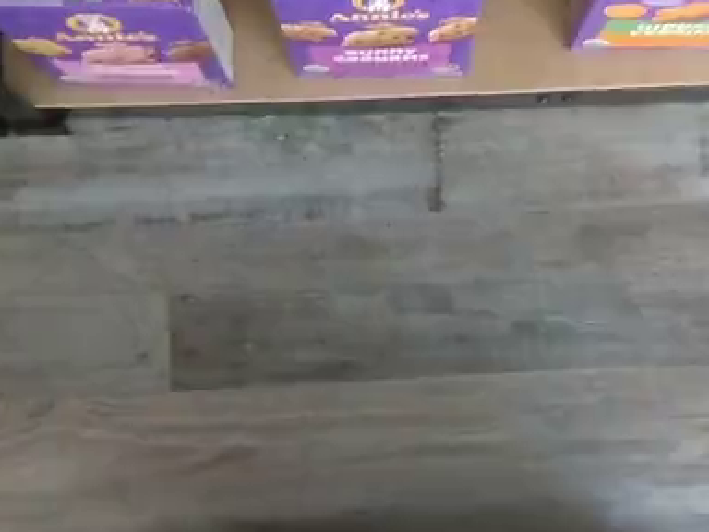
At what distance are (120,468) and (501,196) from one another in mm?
399

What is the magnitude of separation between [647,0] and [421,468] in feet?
1.338

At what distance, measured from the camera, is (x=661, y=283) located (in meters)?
0.945

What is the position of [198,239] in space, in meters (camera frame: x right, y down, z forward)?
(-0.134, -0.023, 0.966)

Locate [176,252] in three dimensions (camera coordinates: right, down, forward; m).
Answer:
(-0.153, -0.012, 0.965)

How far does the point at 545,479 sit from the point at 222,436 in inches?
10.89

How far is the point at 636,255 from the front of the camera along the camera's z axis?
0.949m

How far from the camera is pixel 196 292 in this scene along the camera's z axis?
95.9cm

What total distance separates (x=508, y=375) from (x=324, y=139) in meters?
0.259

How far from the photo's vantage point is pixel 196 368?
0.950 metres

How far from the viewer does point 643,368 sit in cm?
93.5

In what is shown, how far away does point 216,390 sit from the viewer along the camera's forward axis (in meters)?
0.947

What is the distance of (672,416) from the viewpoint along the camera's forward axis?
928 mm

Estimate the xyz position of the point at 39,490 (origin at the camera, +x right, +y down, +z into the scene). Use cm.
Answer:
(-26.8, 19.1, 94.3)

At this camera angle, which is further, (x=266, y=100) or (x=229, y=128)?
(x=229, y=128)

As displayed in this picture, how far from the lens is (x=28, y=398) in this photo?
0.954 meters

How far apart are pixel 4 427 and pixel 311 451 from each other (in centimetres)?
26.2

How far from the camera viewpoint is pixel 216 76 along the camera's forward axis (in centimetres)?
87.2

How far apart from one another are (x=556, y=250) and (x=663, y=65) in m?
0.171

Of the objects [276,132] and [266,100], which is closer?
[266,100]
